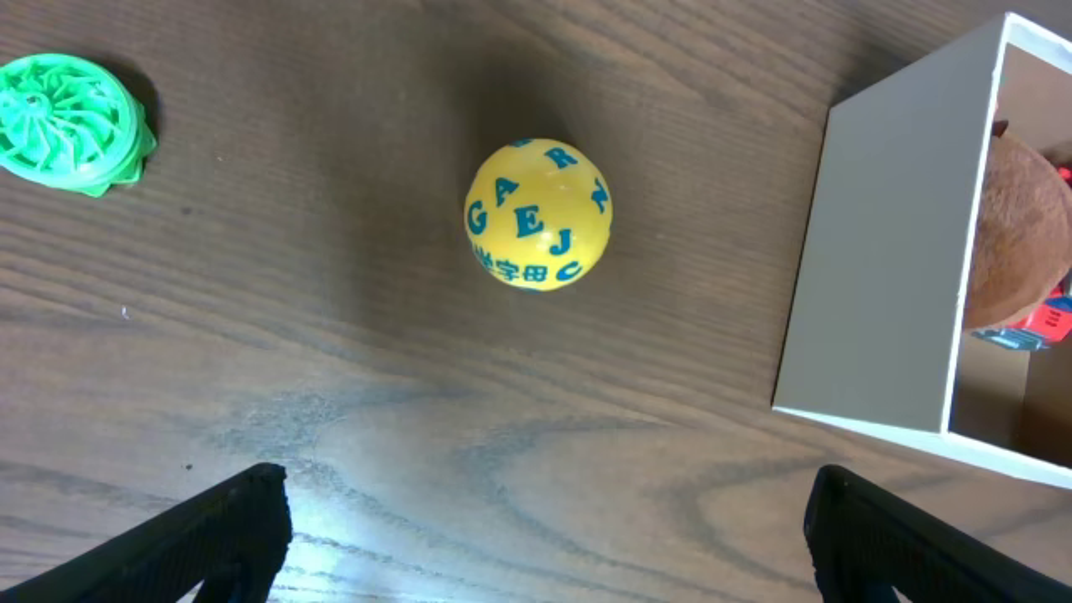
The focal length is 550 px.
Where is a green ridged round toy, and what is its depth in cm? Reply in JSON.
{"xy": [69, 124], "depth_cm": 20.8}
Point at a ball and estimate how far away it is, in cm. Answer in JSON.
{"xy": [536, 213], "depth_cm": 21.3}
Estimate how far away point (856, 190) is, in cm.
28.7
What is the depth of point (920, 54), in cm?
35.1
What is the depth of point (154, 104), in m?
0.239
